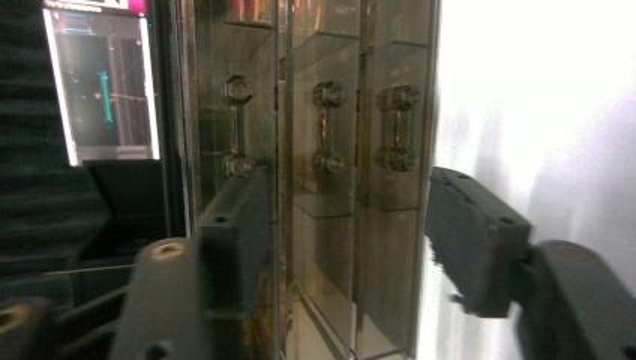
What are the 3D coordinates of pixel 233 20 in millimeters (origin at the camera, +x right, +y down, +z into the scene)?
(-29, -54, 110)

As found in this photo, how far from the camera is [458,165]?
0.442 feet

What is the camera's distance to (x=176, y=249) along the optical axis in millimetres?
65

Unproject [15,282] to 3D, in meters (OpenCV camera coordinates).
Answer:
(-1.468, 0.497, 1.572)

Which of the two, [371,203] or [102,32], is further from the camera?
[102,32]

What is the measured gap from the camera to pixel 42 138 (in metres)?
1.52

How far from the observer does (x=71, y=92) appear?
1.44 m

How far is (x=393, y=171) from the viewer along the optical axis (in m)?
0.14

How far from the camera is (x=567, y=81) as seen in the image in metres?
0.09

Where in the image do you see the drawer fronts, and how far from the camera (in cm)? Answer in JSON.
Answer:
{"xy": [330, 248], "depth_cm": 13.7}

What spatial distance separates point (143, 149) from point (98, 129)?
0.20 meters

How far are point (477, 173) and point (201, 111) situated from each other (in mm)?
105

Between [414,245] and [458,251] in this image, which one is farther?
[414,245]

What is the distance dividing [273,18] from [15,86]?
6.313ft

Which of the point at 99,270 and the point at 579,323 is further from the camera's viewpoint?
the point at 99,270

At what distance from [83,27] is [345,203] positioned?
5.785 ft

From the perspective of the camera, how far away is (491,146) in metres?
0.12

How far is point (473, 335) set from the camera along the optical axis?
13.4 cm
